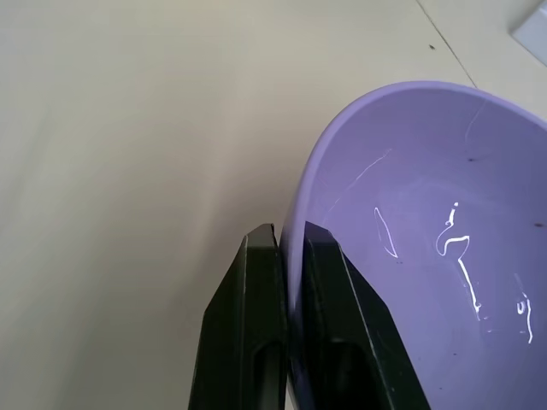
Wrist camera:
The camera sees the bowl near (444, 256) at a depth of 0.14 m.
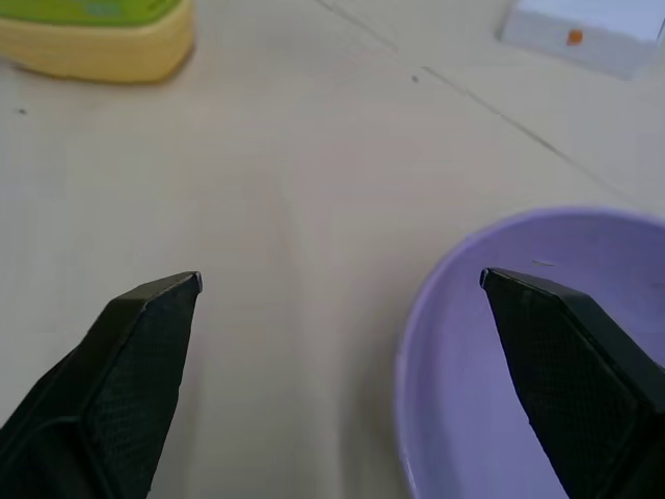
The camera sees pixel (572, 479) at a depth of 0.07 m.
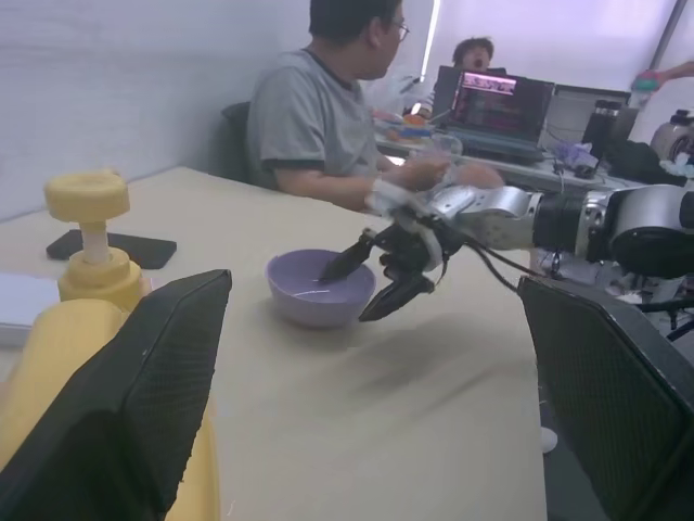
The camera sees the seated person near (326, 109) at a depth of 0.96 m.
